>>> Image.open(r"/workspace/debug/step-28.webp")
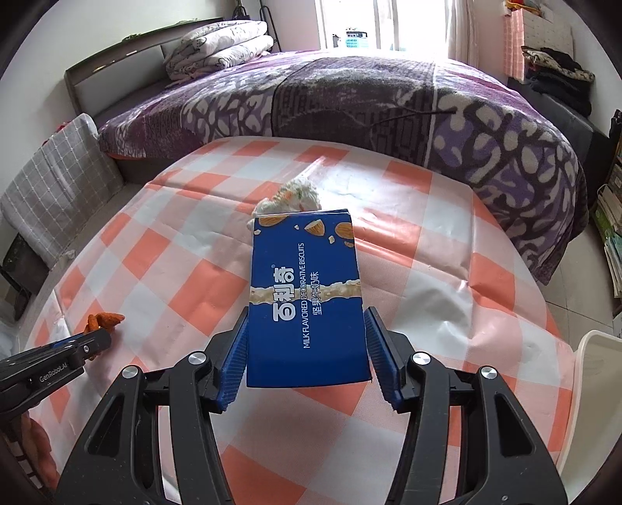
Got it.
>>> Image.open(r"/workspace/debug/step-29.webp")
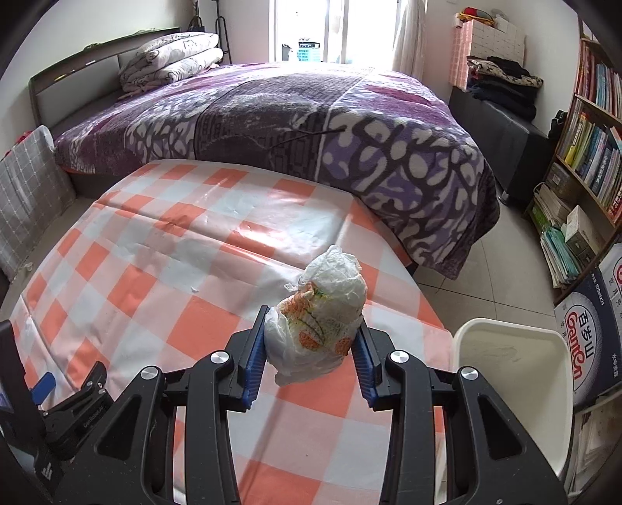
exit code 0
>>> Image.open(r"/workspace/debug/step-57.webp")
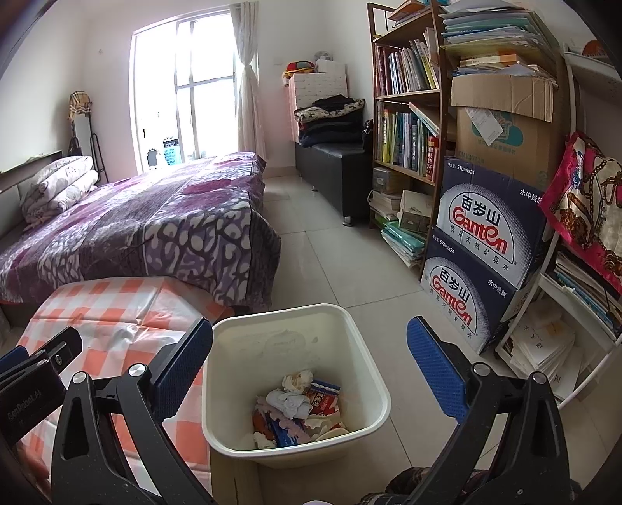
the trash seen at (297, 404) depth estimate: 39.5 centimetres
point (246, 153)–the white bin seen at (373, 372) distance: 171.1 centimetres
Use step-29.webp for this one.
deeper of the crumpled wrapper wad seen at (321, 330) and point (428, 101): Point (428, 101)
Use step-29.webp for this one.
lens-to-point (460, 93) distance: 129.4 centimetres
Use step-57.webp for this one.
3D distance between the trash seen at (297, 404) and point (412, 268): 71.5 centimetres
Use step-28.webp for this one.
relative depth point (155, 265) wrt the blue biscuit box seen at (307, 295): 9.9 centimetres
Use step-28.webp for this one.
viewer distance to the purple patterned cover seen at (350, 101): 29.7 centimetres
